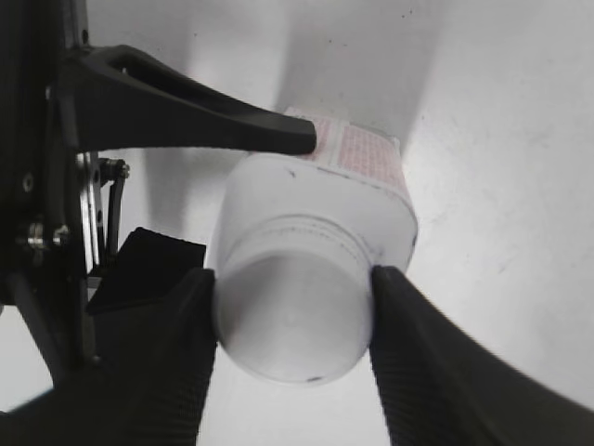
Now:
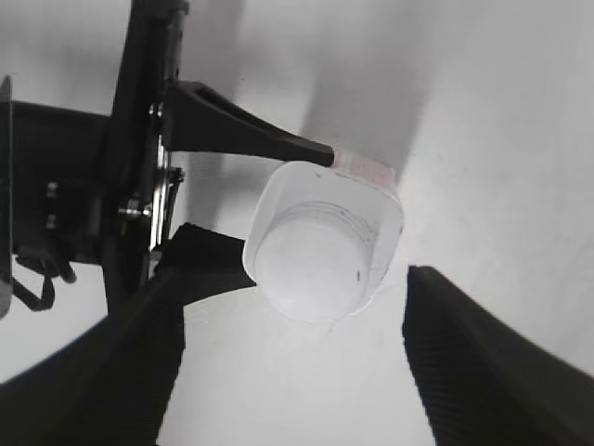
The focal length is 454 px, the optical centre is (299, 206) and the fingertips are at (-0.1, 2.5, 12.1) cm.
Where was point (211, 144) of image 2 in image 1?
[140, 139]
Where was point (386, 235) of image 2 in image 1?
[394, 253]
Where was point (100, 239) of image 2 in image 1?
[3, 280]
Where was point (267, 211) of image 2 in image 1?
[225, 233]
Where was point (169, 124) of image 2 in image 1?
[72, 118]
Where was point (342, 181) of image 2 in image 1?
[327, 179]
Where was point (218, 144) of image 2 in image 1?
[151, 137]
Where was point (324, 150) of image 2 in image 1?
[302, 131]
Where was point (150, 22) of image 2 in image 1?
out of view
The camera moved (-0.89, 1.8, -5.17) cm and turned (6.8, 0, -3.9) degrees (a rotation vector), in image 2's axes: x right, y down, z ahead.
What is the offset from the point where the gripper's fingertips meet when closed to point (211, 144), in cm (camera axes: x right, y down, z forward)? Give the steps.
In image 1: (140, 139)
Lens distortion: small
Corrected for the turn = (140, 139) rotated by (-6.8, 0, 3.9) degrees = (145, 183)
Disparity in x = 145 - 211 = -66 px
Pixels from centre = 145 - 299 = -154 px
Depth = (focal length · move right - pixels from centre · move ahead) / disparity = (454 · (-0.89) - (-154) · (-5.17)) / (-66) = (-404.06 - 796.18) / (-66) = -1200.24 / (-66) = 18.2 cm
Right of the camera = (x - centre x) · depth / focal length = (211 - 299) · 18.2 / 454 = -3.5 cm
Down from the camera = (y - centre y) · depth / focal length = (144 - 206) · 18.2 / 454 = -2.5 cm
Offset = (right, down, depth) - fingertips = (-3.5, -2.5, 18.2) - (-0.1, 2.5, 12.1) = (-3.4, -5.0, 6.1) cm
Between the fingers? no
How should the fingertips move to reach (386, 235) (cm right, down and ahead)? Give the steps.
In image 1: (394, 253)
Lens distortion: small
Corrected for the turn = (394, 253) rotated by (-6.8, 0, 3.9) degrees = (391, 315)
Disparity in y = 315 - 235 = 80 px
Pixels from centre = 315 - 206 = 109 px
Depth = (focal length · move down - pixels from centre · move ahead) / disparity = (454 · 1.8 - 109 · (-5.17)) / 80 = (817.2 - (-563.53)) / 80 = 1380.73 / 80 = 17.3 cm
Right of the camera = (x - centre x) · depth / focal length = (386 - 299) · 17.3 / 454 = 3.3 cm
Down from the camera = (y - centre y) · depth / focal length = (235 - 206) · 17.3 / 454 = 1.1 cm
Offset = (right, down, depth) - fingertips = (3.3, 1.1, 17.3) - (-0.1, 2.5, 12.1) = (3.4, -1.4, 5.2) cm
Between the fingers? no
